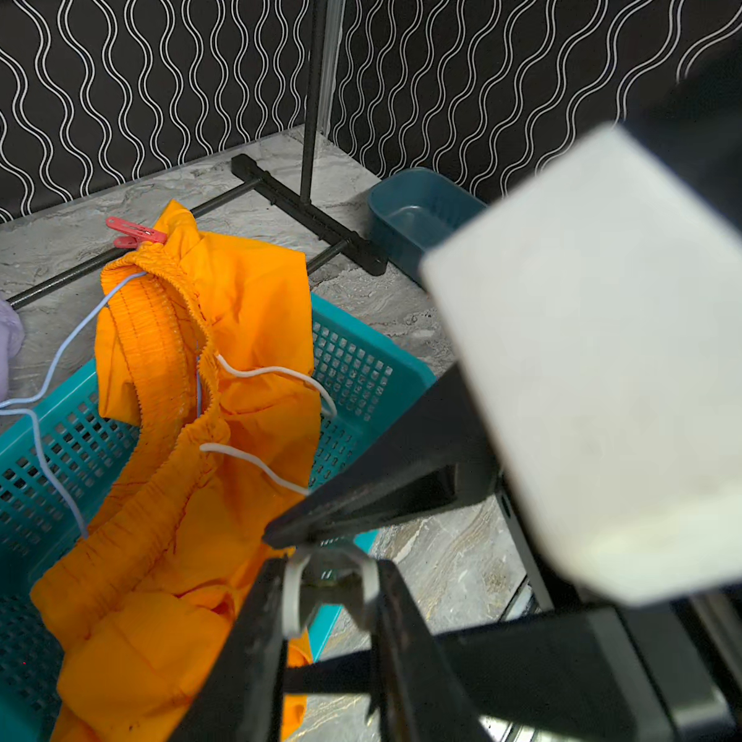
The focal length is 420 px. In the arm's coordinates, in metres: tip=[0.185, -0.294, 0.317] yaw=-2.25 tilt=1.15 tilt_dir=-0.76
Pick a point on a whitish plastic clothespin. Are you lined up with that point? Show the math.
Whitish plastic clothespin: pixel (291, 595)
Spot straight below the gripper: (335, 587)
Error right in the image ~ -0.010 m
Error up in the image ~ -0.003 m
Image right, in the arm's axes = (cos(yaw), sin(yaw)) = (cos(-2.25), sin(-2.25)) = (-0.628, -0.778)
Image up, in the arm's axes = (-sin(yaw), cos(yaw)) = (0.778, -0.628)
Move = error right * image right + error up * image up = -0.010 * (-0.628, -0.778) + (-0.003) * (0.778, -0.628) = (0.004, 0.010) m
Goal = tip + move = (0.185, -0.294) + (0.004, 0.010) = (0.189, -0.284) m
Length of the move = sqrt(0.004**2 + 0.010**2) = 0.011 m
Lined up (within 0.02 m)? 0.011 < 0.02, so yes
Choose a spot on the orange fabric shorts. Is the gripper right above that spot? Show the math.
Orange fabric shorts: pixel (251, 307)
Spot straight below the gripper: (335, 587)
Error right in the image ~ -0.046 m
Error up in the image ~ 0.255 m
Image right, in the arm's axes = (cos(yaw), sin(yaw)) = (cos(-2.25), sin(-2.25)) = (-0.628, -0.778)
Image up, in the arm's axes = (-sin(yaw), cos(yaw)) = (0.778, -0.628)
Move = error right * image right + error up * image up = -0.046 * (-0.628, -0.778) + 0.255 * (0.778, -0.628) = (0.227, -0.124) m
Goal = tip + move = (0.185, -0.294) + (0.227, -0.124) = (0.412, -0.418) m
Length of the move = sqrt(0.227**2 + (-0.124)**2) = 0.259 m
Lined up (within 0.02 m)? 0.259 >= 0.02, so no
